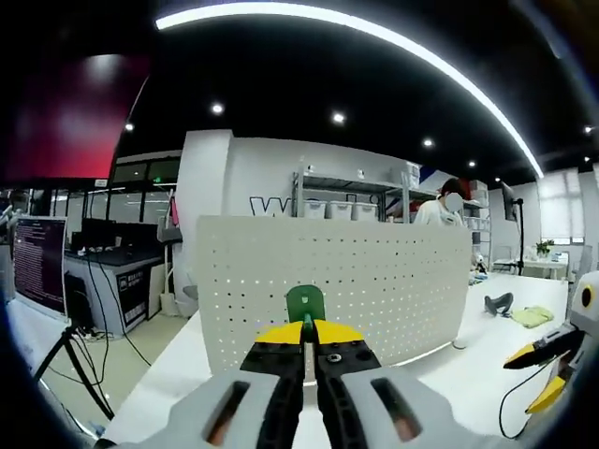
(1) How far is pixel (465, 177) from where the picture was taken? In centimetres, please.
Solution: 365.1 cm
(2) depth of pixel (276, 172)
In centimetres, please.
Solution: 278.1 cm
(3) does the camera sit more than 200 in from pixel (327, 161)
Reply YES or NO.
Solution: NO
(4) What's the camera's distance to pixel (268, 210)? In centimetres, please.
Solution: 271.6 cm
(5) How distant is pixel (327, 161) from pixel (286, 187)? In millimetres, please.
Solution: 775 mm
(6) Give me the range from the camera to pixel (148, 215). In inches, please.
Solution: 107.0 in
